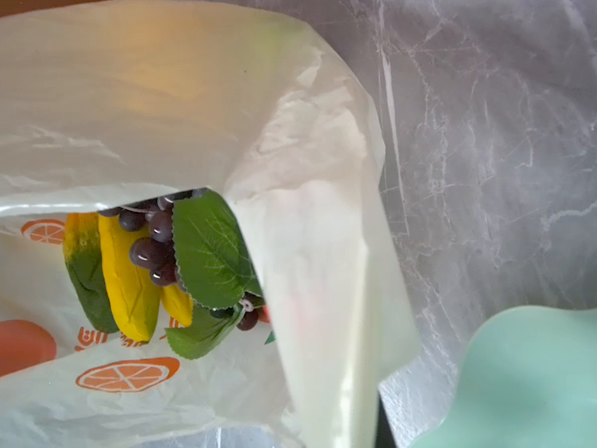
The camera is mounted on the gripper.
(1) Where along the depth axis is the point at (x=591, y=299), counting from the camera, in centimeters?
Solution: 16.2
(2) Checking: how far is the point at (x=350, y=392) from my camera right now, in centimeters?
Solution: 8.1
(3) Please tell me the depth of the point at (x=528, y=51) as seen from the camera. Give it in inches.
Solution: 7.2
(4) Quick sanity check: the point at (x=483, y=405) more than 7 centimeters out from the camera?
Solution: Yes.
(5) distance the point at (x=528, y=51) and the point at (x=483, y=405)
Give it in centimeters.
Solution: 19.4
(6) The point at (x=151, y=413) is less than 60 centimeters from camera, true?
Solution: Yes.
